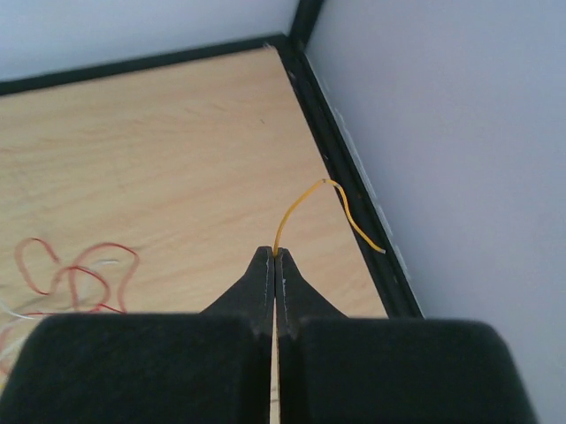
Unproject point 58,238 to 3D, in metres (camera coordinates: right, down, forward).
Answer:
(-0.262, 0.029, 0.400)

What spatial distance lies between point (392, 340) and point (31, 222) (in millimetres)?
476

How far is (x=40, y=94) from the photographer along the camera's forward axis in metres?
0.442

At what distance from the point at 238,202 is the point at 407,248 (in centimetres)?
25.1

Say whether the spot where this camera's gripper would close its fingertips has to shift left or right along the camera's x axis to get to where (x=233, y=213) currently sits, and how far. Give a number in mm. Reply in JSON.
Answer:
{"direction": "left", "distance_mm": 60}

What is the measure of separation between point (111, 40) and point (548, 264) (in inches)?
22.46

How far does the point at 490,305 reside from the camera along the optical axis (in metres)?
0.388

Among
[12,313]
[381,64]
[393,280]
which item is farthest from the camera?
[393,280]

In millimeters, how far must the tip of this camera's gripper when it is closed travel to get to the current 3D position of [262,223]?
305

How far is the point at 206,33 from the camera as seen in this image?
20.19 inches

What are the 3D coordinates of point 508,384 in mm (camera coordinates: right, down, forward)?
(20, 15, 30)

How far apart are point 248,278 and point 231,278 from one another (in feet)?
1.091

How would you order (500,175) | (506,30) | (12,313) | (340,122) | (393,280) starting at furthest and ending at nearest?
(340,122) > (393,280) > (12,313) > (500,175) > (506,30)

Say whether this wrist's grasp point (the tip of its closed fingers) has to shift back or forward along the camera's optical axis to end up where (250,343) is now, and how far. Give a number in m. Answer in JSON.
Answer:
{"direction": "back", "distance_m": 0.108}

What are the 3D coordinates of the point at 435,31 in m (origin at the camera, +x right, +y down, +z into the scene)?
(0.153, -0.185, 0.348)

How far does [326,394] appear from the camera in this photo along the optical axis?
0.097ft

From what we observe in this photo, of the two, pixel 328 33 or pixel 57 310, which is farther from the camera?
pixel 328 33

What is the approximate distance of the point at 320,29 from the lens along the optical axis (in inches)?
20.97

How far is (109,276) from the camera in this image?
1.313 ft

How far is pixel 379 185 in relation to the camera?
518mm

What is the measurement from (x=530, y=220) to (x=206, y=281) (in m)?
0.345

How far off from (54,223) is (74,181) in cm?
5.6

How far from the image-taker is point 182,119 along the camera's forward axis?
1.542ft

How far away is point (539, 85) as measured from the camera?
273mm

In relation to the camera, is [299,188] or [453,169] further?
[299,188]

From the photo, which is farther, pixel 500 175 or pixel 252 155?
pixel 252 155

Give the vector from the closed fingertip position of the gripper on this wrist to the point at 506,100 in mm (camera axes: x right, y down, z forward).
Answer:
(200, -118, 153)
